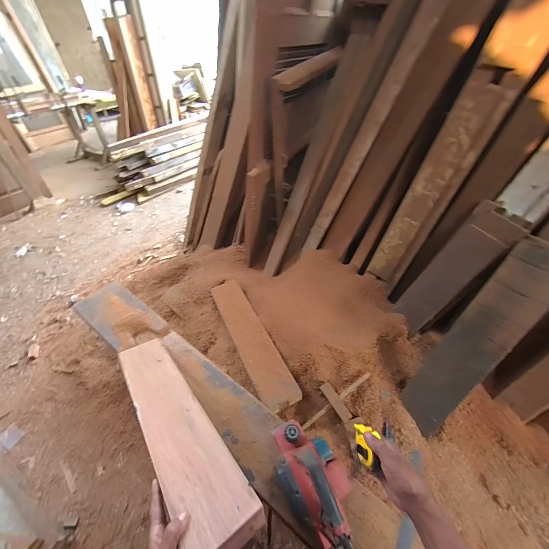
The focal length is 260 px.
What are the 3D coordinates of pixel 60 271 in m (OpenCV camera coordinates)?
(-1.852, -0.028, 2.276)

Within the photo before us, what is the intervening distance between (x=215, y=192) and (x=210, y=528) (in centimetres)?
150.6

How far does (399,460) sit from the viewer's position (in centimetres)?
47.3

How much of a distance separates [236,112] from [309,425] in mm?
1414

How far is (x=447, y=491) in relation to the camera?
32.76 inches

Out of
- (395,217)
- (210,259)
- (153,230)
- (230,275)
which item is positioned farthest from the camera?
(153,230)

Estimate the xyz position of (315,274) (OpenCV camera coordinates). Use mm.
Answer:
(193, -1, 1237)

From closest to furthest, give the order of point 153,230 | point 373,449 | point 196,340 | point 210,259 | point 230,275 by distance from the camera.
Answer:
point 373,449 → point 196,340 → point 230,275 → point 210,259 → point 153,230

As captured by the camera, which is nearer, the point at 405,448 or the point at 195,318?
the point at 405,448

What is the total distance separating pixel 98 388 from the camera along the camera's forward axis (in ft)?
4.69

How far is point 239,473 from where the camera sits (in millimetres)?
482

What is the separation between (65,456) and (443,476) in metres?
1.63

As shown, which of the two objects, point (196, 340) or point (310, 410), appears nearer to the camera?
point (310, 410)

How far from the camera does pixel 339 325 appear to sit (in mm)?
1037

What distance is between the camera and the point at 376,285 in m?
1.15

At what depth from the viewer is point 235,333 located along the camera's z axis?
109.5 centimetres

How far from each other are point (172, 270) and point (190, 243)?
633 millimetres

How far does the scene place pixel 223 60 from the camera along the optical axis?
140.7 cm

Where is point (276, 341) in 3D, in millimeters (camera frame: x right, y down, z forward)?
(7, 274, 1077)

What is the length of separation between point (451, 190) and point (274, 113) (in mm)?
708

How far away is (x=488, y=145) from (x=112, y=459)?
1956 mm

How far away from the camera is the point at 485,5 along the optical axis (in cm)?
68.5
